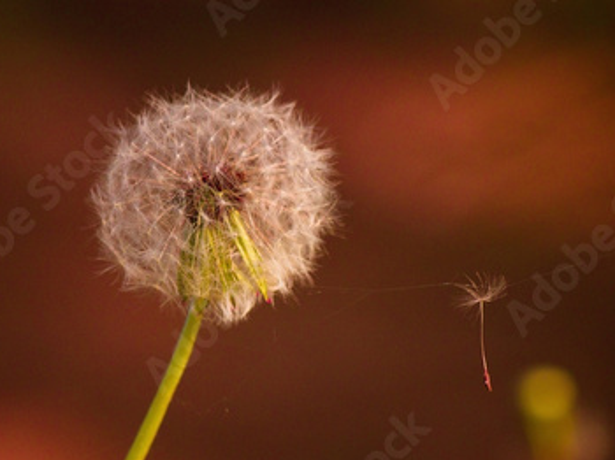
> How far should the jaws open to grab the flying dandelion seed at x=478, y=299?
About 0.7 cm
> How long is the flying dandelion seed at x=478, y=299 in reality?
About 1.8 cm
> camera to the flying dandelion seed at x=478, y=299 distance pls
About 18.2 cm
